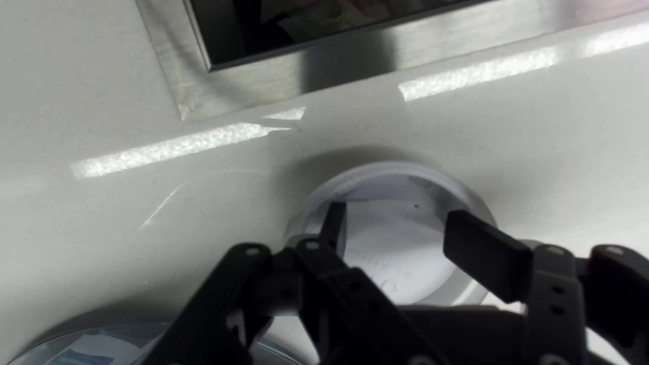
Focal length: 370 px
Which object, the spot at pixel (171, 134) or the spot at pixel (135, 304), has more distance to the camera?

As for the spot at pixel (171, 134) and the spot at pixel (135, 304), the farther away is the spot at pixel (135, 304).

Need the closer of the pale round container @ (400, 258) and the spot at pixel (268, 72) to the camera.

From the camera's viewpoint, the closer of the pale round container @ (400, 258) and the spot at pixel (268, 72) is the spot at pixel (268, 72).

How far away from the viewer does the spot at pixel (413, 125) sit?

The distance from the camera to the spot at pixel (413, 125) is 15.2 cm.

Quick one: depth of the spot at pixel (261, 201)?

The spot at pixel (261, 201) is at a depth of 16.4 cm.

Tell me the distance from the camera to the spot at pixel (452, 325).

Relative to the camera, the spot at pixel (452, 325) sits at a depth of 9.0 cm.

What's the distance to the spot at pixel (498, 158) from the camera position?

The estimated depth of the spot at pixel (498, 158) from the camera is 15.7 cm.

